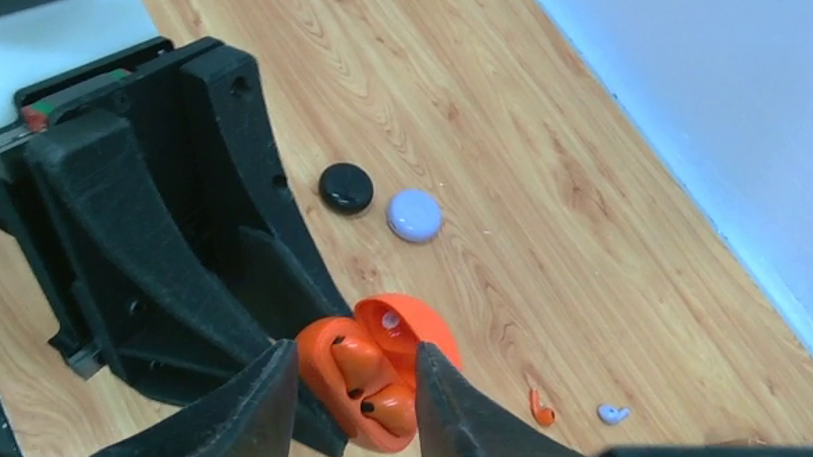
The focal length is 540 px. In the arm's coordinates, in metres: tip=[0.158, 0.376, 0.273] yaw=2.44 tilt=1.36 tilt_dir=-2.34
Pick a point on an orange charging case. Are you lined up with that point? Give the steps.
Orange charging case: pixel (357, 361)
Going straight down, the gripper lands at: (344, 368)
Gap right in the picture ~ 0.004 m
Gap up in the picture ~ 0.002 m
Picture right, in the arm's axes = (cos(yaw), sin(yaw)) = (cos(2.44), sin(2.44)) = (-0.764, 0.645)
Picture up, in the arm's axes = (-sin(yaw), cos(yaw)) = (-0.645, -0.764)
Move = gap right * picture right + gap up * picture up = 0.004 * (-0.764, 0.645) + 0.002 * (-0.645, -0.764) = (-0.004, 0.001) m
Goal = tip + move = (0.158, 0.376) + (-0.004, 0.001) = (0.154, 0.377) m
Length of the move = sqrt((-0.004)**2 + 0.001**2) = 0.004 m
Lined up (within 0.02 m)? 0.004 < 0.02, so yes
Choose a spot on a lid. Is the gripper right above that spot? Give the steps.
Lid: pixel (400, 322)
Going straight down, the gripper lands at: (344, 368)
Gap right in the picture ~ 0.014 m
Gap up in the picture ~ 0.012 m
Picture right, in the arm's axes = (cos(yaw), sin(yaw)) = (cos(2.44), sin(2.44)) = (-0.764, 0.645)
Picture up, in the arm's axes = (-sin(yaw), cos(yaw)) = (-0.645, -0.764)
Move = gap right * picture right + gap up * picture up = 0.014 * (-0.764, 0.645) + 0.012 * (-0.645, -0.764) = (-0.018, 0.000) m
Goal = tip + move = (0.158, 0.376) + (-0.018, 0.000) = (0.140, 0.376) m
Length of the move = sqrt((-0.018)**2 + 0.000**2) = 0.018 m
Lined up (within 0.02 m)? 0.018 < 0.02, so yes
